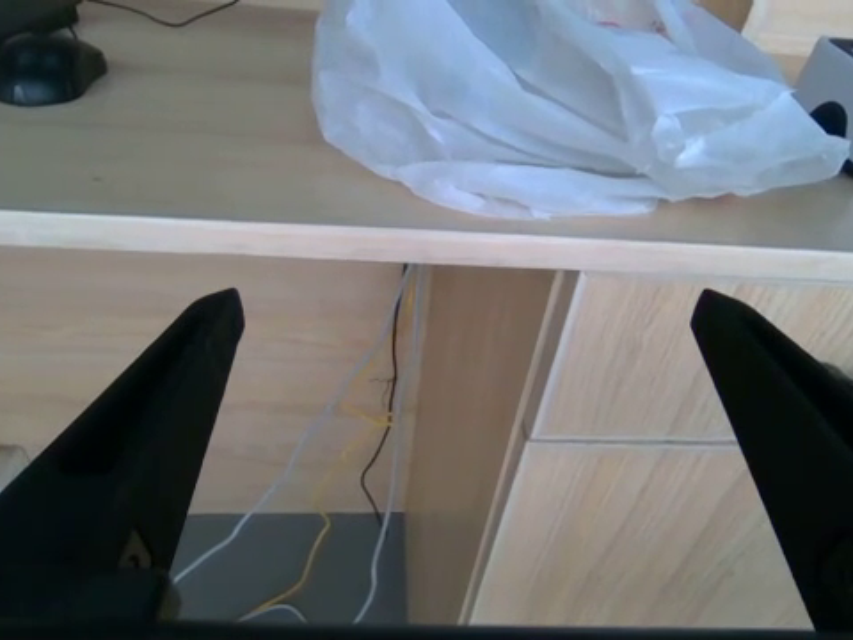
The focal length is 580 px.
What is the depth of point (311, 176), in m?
0.31
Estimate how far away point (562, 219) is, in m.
0.30
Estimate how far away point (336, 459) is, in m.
1.05
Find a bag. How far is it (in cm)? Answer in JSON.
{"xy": [555, 107], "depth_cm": 26.7}
